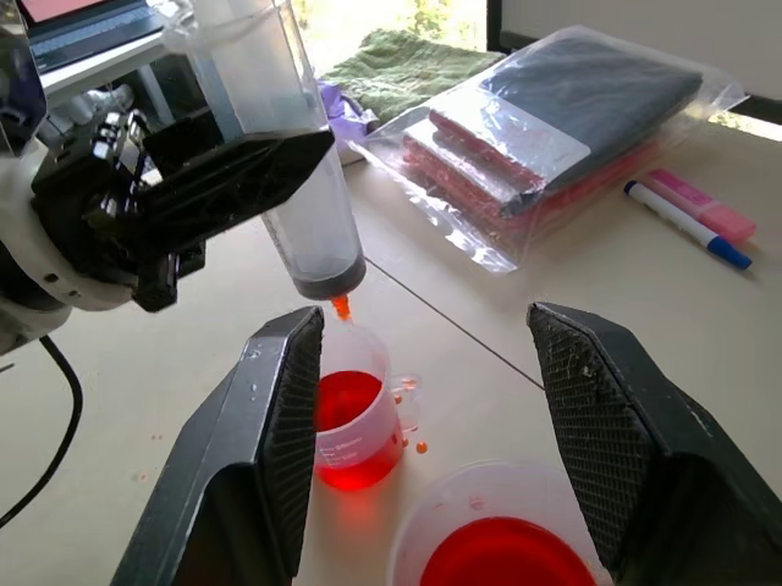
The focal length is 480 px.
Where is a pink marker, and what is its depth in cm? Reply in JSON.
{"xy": [690, 200], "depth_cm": 40.1}
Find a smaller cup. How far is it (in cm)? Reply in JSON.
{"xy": [357, 452], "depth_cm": 26.6}
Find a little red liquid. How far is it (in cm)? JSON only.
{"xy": [501, 549], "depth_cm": 23.9}
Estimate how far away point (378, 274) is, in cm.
42.9
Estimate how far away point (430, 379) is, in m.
0.349
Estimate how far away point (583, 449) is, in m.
0.077
